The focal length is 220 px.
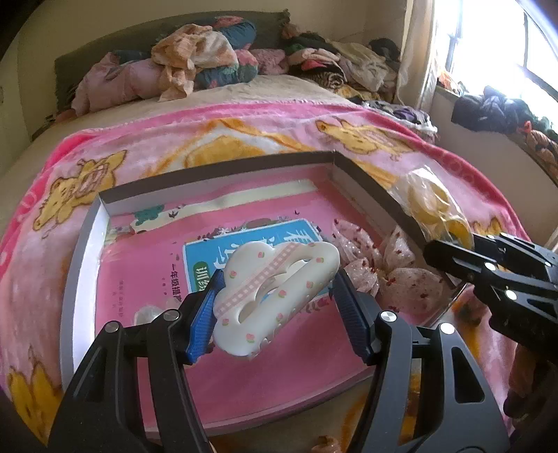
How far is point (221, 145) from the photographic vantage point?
0.329 metres

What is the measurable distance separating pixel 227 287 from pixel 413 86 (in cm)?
189.9

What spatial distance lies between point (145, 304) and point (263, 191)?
17.0 cm

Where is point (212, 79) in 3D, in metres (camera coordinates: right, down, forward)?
(-0.303, -0.658, 0.800)

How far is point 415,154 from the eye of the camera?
38.3 cm

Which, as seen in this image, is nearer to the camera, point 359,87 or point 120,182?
point 120,182

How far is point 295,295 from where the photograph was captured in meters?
0.092

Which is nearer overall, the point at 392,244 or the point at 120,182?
the point at 392,244

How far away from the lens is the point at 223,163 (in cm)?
22.7

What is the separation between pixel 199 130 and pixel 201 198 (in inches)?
8.38

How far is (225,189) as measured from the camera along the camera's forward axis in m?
0.237

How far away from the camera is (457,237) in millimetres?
111

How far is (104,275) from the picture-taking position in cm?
14.6

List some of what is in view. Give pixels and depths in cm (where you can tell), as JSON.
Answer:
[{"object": "blue label", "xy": [218, 246], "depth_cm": 18.0}, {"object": "bed", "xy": [279, 91], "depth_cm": 77.4}, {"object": "pink blanket", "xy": [209, 132], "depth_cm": 36.3}, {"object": "open shallow box", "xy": [84, 244]}]

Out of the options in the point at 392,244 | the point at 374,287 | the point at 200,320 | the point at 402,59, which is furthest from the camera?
the point at 402,59

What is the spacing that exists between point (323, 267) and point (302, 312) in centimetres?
6.1

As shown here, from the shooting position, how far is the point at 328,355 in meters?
0.122

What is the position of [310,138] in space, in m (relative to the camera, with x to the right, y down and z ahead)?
(0.062, -0.159, 0.384)
